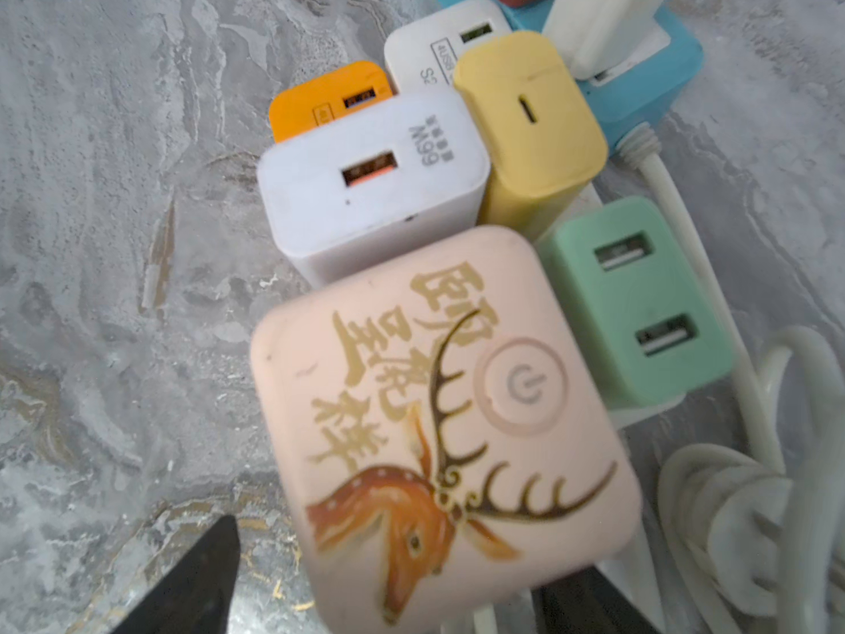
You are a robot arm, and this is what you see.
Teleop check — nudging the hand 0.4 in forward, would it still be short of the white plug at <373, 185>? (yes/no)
Yes

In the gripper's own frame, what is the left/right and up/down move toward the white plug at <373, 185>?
Left 0.2 in, then up 3.0 in

